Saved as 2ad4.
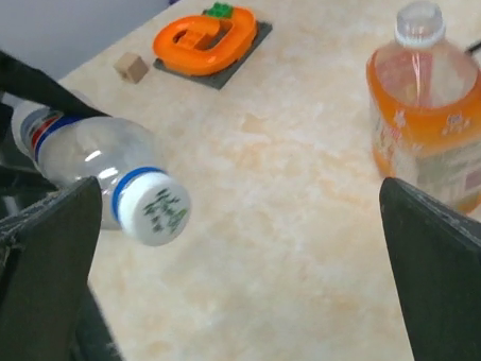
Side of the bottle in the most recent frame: right.
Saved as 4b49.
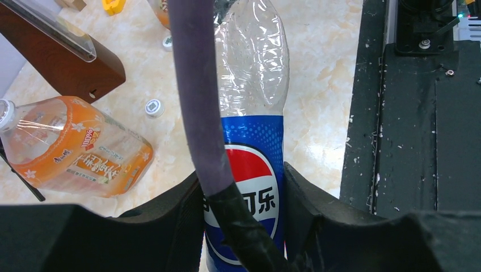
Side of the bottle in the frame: left.
